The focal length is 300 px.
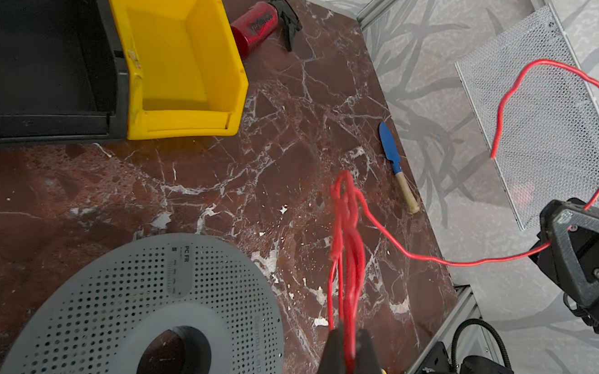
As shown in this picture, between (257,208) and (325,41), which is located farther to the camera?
(325,41)

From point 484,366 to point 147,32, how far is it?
24.90 inches

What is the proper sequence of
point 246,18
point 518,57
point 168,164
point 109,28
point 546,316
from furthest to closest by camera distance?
point 546,316 → point 518,57 → point 246,18 → point 168,164 → point 109,28

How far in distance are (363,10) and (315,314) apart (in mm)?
730

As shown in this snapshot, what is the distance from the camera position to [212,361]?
0.286 m

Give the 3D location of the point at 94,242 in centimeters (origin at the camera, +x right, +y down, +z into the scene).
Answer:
(-18.4, 4.7, 32.2)

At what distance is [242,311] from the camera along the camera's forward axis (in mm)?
312

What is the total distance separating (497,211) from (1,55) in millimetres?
823

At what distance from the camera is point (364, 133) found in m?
0.642

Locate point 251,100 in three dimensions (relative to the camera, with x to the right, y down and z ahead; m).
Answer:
(-0.069, -0.124, 0.481)

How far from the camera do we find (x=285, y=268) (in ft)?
1.416

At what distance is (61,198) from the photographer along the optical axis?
0.318 metres

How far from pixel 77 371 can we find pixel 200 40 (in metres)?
0.350

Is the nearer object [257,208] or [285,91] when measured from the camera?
[257,208]

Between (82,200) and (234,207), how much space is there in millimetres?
149

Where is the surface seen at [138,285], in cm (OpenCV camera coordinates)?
(-12.3, 7.2, 27.0)

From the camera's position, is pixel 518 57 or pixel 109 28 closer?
pixel 109 28

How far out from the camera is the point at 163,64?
1.342 ft

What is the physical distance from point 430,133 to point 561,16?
0.348 metres

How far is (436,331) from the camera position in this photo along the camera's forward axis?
1.966 ft

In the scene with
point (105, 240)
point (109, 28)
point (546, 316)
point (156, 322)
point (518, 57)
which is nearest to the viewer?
point (156, 322)

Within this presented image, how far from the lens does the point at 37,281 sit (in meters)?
0.293

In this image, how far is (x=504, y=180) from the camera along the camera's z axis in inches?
20.92
